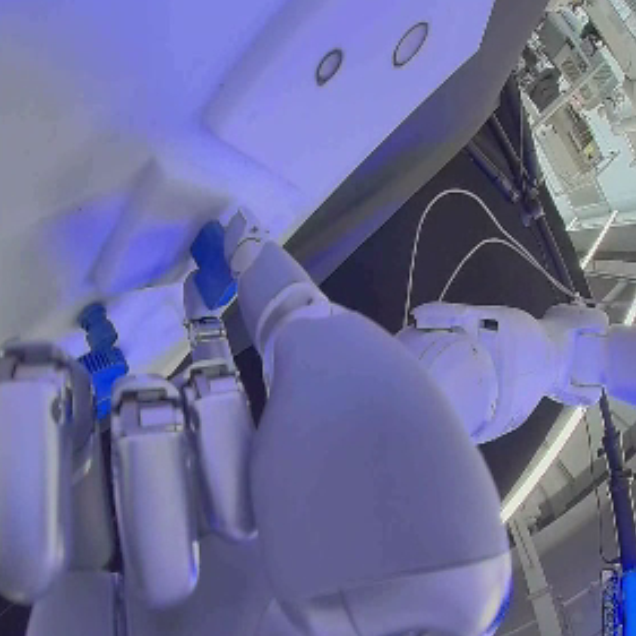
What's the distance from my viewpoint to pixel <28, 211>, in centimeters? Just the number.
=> 5.6
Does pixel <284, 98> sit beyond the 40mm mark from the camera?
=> yes
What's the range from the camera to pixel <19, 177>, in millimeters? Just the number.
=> 48
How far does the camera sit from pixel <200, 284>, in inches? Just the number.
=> 4.9
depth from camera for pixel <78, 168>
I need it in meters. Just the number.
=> 0.062
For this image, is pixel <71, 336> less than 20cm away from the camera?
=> yes
